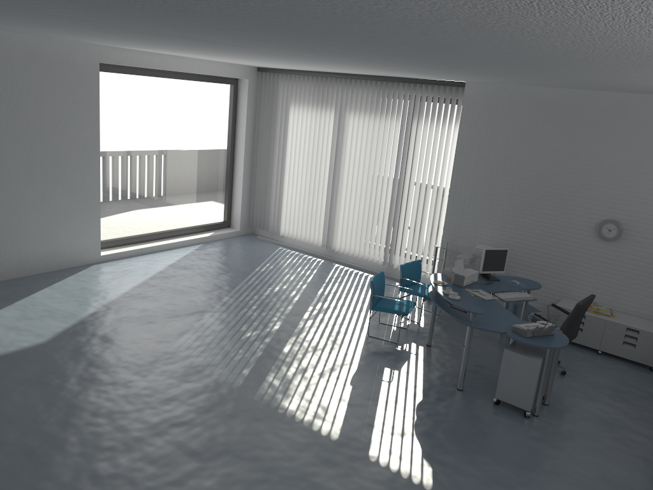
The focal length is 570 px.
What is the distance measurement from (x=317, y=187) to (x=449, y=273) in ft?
10.2

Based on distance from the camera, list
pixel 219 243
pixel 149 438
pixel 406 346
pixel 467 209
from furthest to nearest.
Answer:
pixel 219 243 > pixel 467 209 > pixel 406 346 > pixel 149 438

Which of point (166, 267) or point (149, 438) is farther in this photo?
point (166, 267)

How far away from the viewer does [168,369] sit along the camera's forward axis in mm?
5730

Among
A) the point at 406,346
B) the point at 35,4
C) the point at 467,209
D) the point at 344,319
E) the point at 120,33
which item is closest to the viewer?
the point at 35,4

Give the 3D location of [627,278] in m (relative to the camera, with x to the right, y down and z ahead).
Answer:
(3.85, 0.43, 7.24)

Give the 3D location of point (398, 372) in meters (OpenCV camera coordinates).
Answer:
(0.78, 1.38, 6.15)

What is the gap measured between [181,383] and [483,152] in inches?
206

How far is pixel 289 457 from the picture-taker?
179 inches

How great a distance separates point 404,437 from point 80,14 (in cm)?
420

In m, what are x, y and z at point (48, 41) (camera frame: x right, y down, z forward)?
(-3.64, -2.66, 7.40)

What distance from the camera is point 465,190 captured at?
8370 millimetres

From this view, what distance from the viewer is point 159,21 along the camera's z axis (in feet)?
12.5

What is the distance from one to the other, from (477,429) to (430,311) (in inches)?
116

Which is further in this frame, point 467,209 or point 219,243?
point 219,243

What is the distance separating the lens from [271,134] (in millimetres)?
10528

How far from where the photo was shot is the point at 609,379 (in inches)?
255

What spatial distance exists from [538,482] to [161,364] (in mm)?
3698

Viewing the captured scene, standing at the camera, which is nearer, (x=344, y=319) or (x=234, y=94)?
(x=344, y=319)

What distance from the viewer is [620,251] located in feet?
23.8

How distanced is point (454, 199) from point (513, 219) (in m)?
0.93

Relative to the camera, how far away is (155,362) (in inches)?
230

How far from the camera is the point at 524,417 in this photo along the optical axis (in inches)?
216
